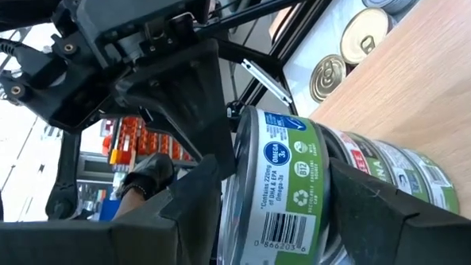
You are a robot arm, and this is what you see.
tool tip to the top tin at x=287, y=181 ... 1.4 centimetres
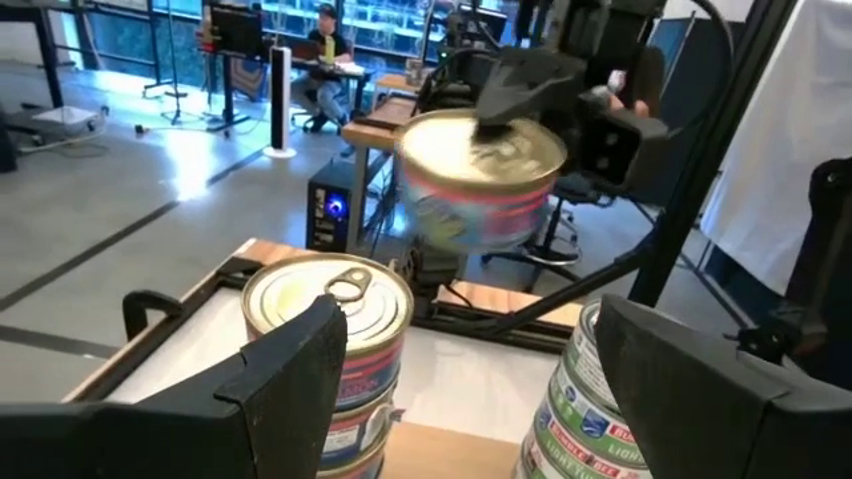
tool tip to the gold lid at x=459, y=137 ... 14.5 centimetres
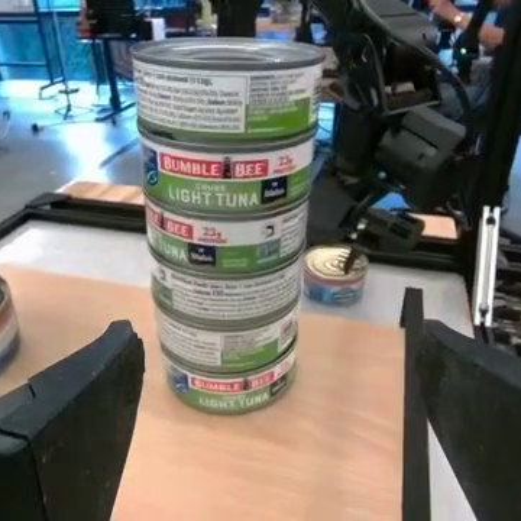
tool tip to the tuna tins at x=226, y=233 ... 10.7 centimetres
